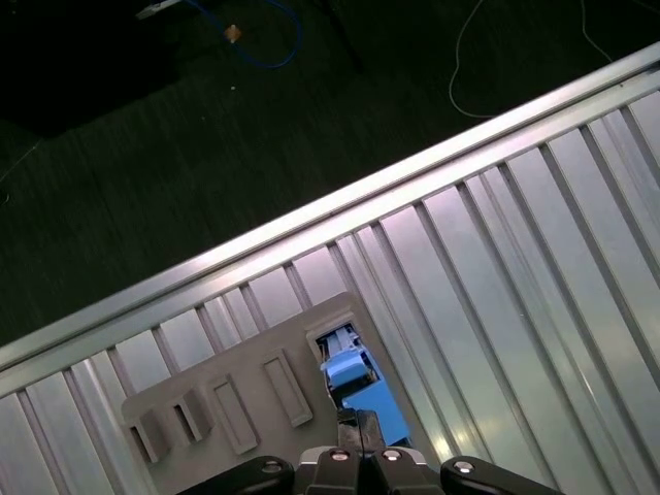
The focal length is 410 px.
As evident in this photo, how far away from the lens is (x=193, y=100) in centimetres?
116.6

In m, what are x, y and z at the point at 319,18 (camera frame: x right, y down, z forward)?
(-0.033, -0.695, 1.199)

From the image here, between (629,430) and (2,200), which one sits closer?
(629,430)

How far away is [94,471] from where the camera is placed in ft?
1.058

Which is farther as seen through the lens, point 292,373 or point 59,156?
point 59,156

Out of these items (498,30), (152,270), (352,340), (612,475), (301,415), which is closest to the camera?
(352,340)

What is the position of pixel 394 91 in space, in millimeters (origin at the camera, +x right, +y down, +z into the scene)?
(188, -473, 1190)

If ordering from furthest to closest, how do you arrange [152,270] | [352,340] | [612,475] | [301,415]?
[152,270] → [612,475] → [301,415] → [352,340]

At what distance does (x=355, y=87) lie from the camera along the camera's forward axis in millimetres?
1187

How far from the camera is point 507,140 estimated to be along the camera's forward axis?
34.4 cm

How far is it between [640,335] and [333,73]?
1066mm

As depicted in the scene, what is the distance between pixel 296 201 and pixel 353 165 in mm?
193

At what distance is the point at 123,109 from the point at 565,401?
1257 millimetres

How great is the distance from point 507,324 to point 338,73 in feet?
3.410

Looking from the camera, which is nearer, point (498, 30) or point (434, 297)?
point (434, 297)

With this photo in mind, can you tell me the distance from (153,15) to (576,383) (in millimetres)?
1111

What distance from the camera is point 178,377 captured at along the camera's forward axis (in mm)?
321

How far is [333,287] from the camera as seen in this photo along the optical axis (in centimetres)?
33.5

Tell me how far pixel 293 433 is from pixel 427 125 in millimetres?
1056

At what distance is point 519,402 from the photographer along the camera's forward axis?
33.3 centimetres

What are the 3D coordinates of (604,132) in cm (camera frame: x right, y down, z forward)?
(23.5, -10.3, 34.6)

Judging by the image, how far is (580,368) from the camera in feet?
1.102

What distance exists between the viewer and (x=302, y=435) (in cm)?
31.7
